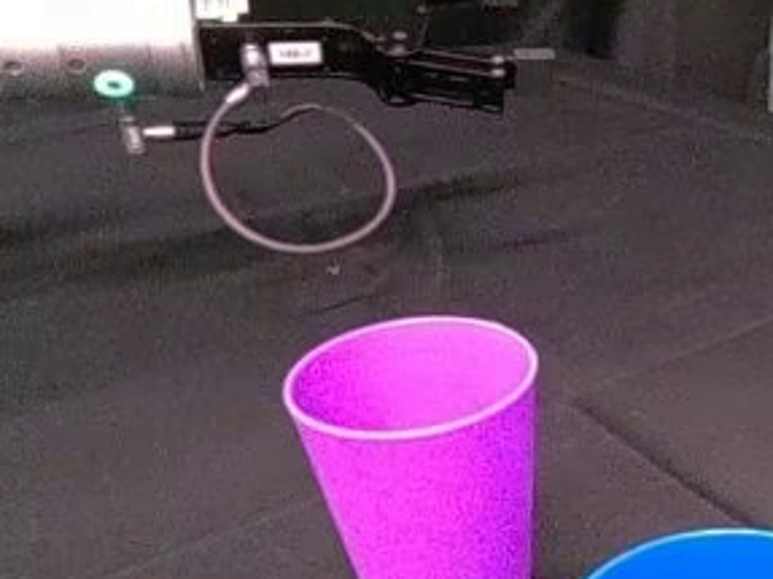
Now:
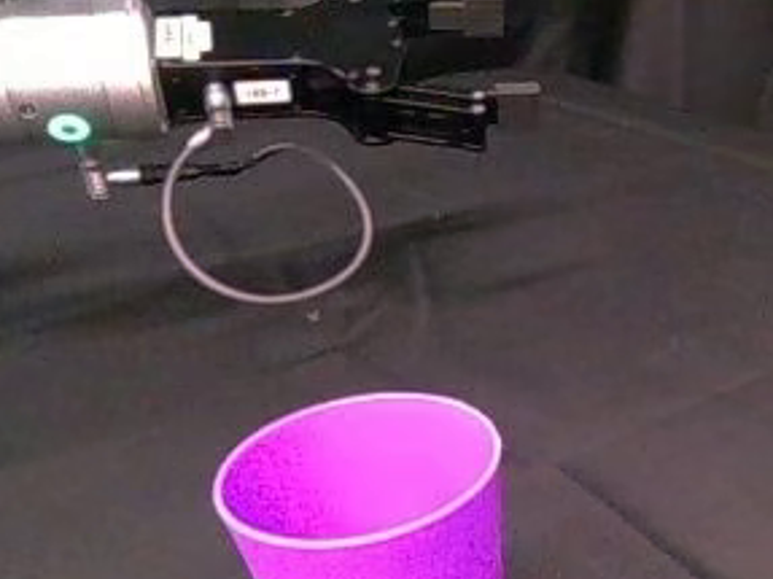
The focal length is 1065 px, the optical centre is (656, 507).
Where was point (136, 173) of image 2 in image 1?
[171, 130]
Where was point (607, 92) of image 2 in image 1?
[604, 67]
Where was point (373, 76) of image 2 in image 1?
[399, 40]
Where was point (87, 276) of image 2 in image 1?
[113, 231]
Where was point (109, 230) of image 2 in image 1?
[141, 187]
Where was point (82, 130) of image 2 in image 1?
[125, 86]
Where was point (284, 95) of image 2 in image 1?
[315, 57]
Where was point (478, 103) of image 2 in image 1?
[498, 67]
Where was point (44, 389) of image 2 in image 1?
[82, 332]
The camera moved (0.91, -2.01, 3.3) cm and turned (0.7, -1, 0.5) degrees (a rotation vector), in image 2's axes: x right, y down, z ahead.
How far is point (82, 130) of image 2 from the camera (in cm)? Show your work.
Match in image 1: (125, 86)
Lens distortion: small
Corrected for the turn = (125, 86) rotated by (-0.7, 1, -0.5) degrees = (147, 109)
Disparity in x = 147 − 82 = 65 px
Pixels from centre = 147 − 656 = -509 px
Depth = (focal length × move right − pixels from centre × move ahead) ÷ disparity = (1065 × 0.91 − (-509) × 3.3) ÷ 65 = (969.15 − (-1679.7)) ÷ 65 = 2648.85 ÷ 65 = 40.8 cm
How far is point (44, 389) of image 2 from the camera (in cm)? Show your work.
Match in image 1: (82, 332)
Lens distortion: small
Corrected for the turn = (82, 332) rotated by (-0.7, 1, -0.5) degrees = (105, 352)
Disparity in x = 105 − 44 = 61 px
Pixels from centre = 105 − 656 = -551 px
Depth = (focal length × move right − pixels from centre × move ahead) ÷ disparity = (1065 × 0.91 − (-551) × 3.3) ÷ 61 = (969.15 − (-1818.3)) ÷ 61 = 2787.45 ÷ 61 = 45.7 cm
